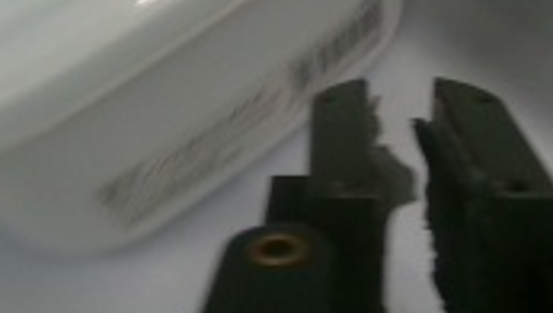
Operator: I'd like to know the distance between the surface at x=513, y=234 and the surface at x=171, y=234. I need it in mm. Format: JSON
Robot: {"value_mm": 96}
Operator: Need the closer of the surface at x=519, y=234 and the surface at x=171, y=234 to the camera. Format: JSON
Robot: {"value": "surface at x=519, y=234"}
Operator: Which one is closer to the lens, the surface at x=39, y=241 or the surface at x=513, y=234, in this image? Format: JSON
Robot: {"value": "surface at x=513, y=234"}
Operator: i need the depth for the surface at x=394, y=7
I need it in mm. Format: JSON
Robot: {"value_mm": 164}
